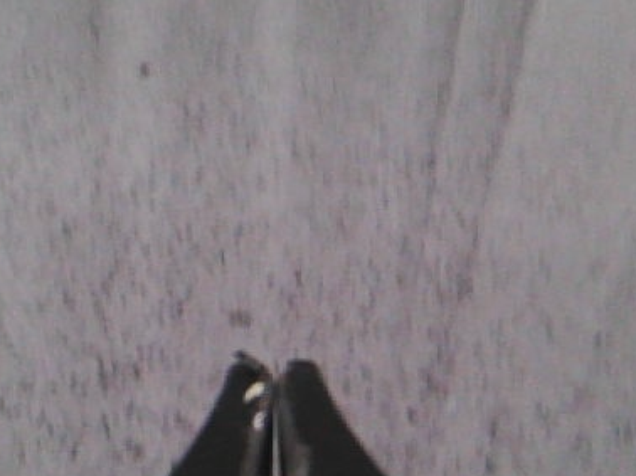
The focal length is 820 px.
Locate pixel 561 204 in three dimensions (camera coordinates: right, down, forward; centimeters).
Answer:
(7.8, -1.1, 27.0)

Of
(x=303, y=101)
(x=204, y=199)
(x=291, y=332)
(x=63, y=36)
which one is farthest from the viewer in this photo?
(x=63, y=36)

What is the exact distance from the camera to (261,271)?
0.229m

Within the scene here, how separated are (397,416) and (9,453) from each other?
3.35 inches

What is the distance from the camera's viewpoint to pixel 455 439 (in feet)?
0.617

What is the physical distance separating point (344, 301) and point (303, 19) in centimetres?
20.4

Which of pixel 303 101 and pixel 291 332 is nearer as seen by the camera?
pixel 291 332

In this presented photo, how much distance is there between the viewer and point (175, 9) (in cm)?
38.5

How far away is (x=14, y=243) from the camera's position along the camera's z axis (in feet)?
0.754

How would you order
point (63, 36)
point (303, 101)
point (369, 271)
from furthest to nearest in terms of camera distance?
1. point (63, 36)
2. point (303, 101)
3. point (369, 271)

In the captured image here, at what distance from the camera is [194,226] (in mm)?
244

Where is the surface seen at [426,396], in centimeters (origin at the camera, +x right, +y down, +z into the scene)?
(2.5, 3.7, 19.8)

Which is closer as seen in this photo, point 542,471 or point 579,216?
point 542,471

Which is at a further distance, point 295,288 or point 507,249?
point 507,249

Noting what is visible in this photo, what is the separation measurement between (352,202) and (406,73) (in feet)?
0.349

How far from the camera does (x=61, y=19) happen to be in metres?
0.360

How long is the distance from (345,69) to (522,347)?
0.167 m

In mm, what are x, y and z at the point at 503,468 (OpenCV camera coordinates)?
(40, 49, 183)

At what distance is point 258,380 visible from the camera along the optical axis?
11.5 centimetres

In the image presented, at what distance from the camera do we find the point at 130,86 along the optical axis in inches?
12.34

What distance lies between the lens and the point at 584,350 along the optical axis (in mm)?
215

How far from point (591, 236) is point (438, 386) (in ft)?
0.284

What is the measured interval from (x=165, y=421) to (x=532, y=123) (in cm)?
19.4
